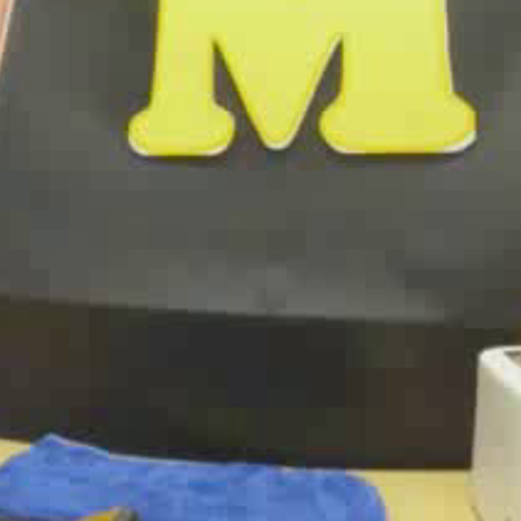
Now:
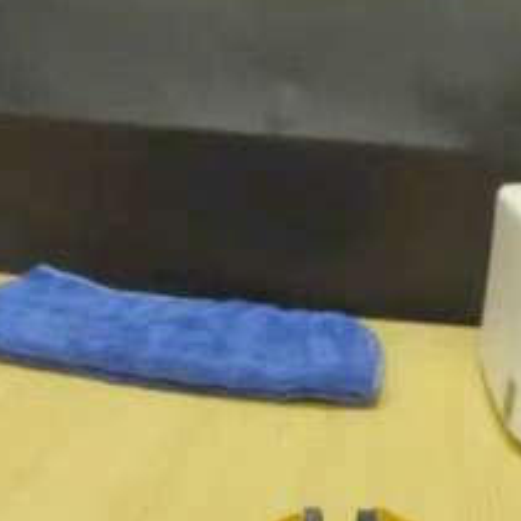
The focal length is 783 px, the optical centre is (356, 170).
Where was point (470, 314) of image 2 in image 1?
[460, 462]
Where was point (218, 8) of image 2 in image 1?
[206, 195]
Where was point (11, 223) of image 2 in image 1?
[4, 384]
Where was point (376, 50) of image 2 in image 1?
[356, 231]
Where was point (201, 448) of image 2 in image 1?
out of view
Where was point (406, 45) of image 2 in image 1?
[384, 222]
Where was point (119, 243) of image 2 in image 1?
[123, 410]
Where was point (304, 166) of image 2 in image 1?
[297, 336]
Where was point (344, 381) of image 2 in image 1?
out of view
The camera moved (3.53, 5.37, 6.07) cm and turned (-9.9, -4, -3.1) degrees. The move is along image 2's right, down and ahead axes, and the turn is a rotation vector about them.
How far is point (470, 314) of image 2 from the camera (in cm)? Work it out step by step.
Same point in image 1: (460, 462)
Lens distortion: too large to triangulate
Depth ~ 68.8 cm
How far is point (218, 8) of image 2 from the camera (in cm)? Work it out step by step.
Same point in image 1: (206, 195)
Lens distortion: too large to triangulate
Depth ~ 70.7 cm
